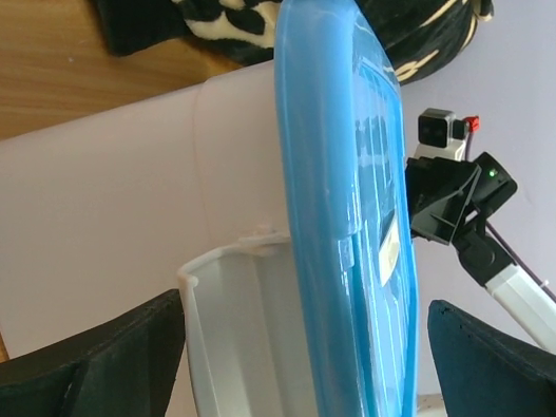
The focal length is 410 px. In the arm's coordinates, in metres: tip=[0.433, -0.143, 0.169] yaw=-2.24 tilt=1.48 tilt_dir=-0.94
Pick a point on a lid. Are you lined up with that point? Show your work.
Lid: pixel (338, 94)
Spot straight below the gripper: (39, 319)
Offset right in the image ≈ -0.052 m (measured in the arm's xy plane; from this camera angle, the point appears right of the landing spot)
Offset up in the image ≈ 0.042 m
Image right, in the arm's axes = (cos(yaw), sin(yaw)) = (cos(-2.24), sin(-2.24)) = (-0.620, -0.784)
Image up, in the arm's axes = (-sin(yaw), cos(yaw)) = (0.784, -0.620)
Move = offset right × image right + offset up × image up = -0.052 × (-0.620, -0.784) + 0.042 × (0.784, -0.620) = (0.065, 0.015) m
Goal = tip + move = (0.433, -0.143) + (0.065, 0.015) = (0.498, -0.128) m
Distance to move = √(0.065² + 0.015²) = 0.067 m
Lined up (within 0.02 m)? 0.067 ≥ 0.02, so no
